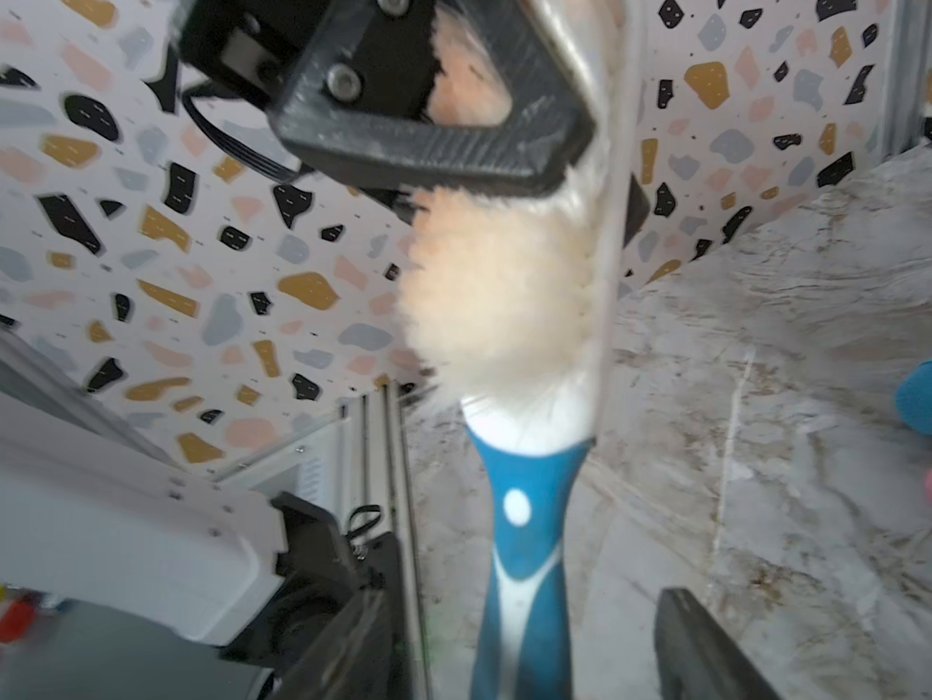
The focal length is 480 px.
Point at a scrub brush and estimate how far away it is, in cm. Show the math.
Location: (512, 281)
Edges: (405, 330), (608, 351)
Span in pixels = √((608 − 405)² + (351 − 330)²) = 204 px
Physical span ≈ 3.9 cm
Depth = focal length × physical span / span in pixels = 480 × 3.9 / 204 = 9.2 cm
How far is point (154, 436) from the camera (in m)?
0.58
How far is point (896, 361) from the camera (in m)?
0.41
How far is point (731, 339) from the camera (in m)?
0.48
